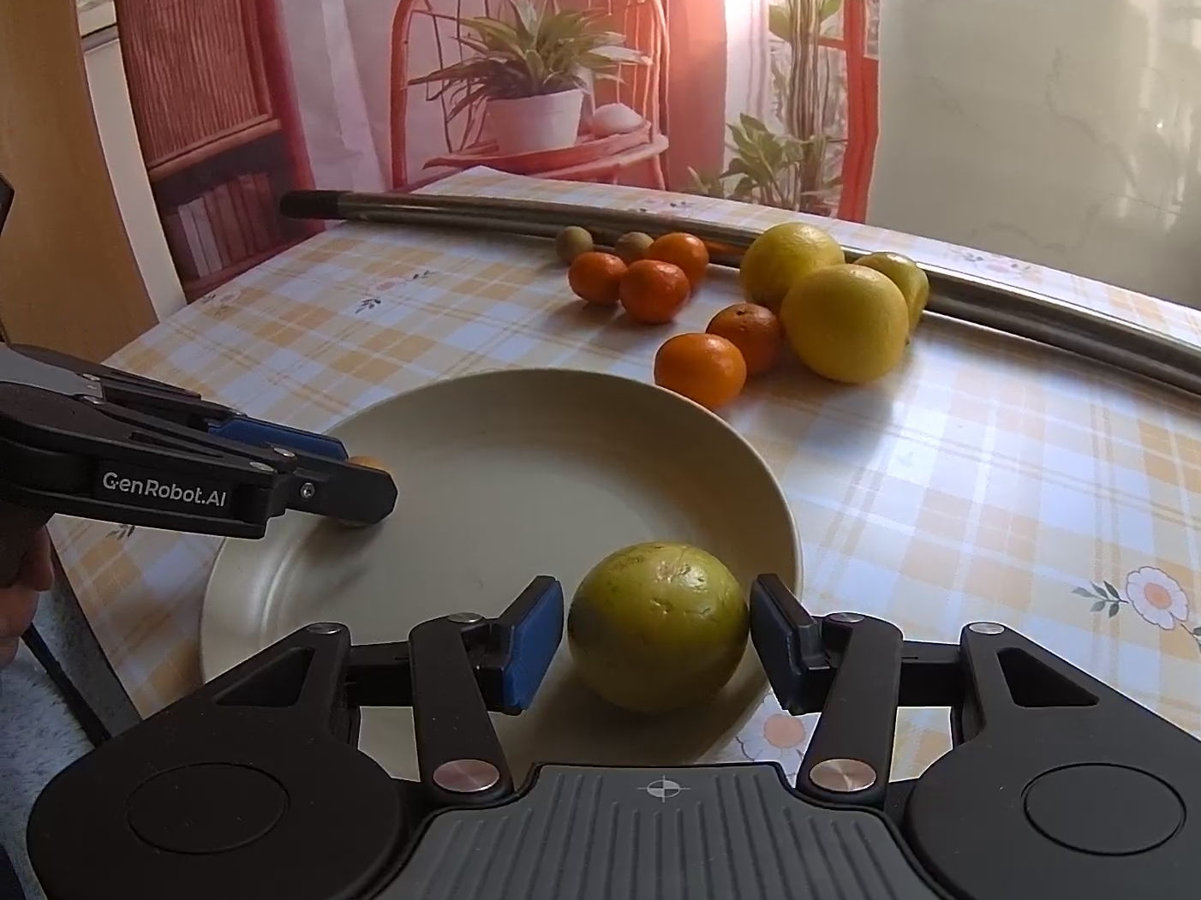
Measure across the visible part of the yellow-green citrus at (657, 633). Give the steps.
Real size ≈ 3.9 cm
Edge pixels: (657, 541), (657, 714)
Size in pixels = 714 - 541 = 173 px
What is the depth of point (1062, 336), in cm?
30.7
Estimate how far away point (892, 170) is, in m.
1.258
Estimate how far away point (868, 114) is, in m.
1.091
